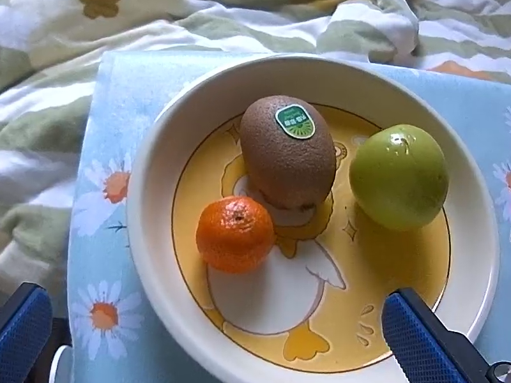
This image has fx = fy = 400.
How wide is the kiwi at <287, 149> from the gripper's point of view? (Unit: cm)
Probably around 4.6 centimetres.

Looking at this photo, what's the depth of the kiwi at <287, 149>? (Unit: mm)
Approximately 188 millimetres.

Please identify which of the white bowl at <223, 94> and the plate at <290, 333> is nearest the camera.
It looks like the plate is nearer.

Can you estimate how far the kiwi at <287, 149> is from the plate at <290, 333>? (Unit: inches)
About 3.5 inches, straight-line.

